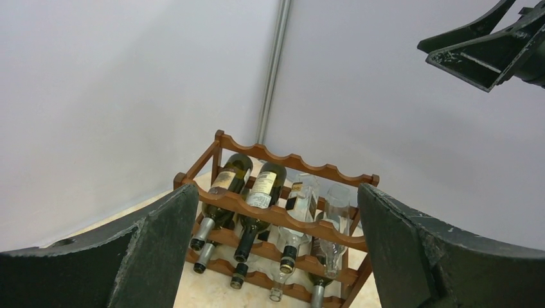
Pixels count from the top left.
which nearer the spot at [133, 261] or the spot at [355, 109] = The spot at [133, 261]
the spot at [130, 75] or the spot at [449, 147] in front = The spot at [130, 75]
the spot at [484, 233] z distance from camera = 75.7 centimeters
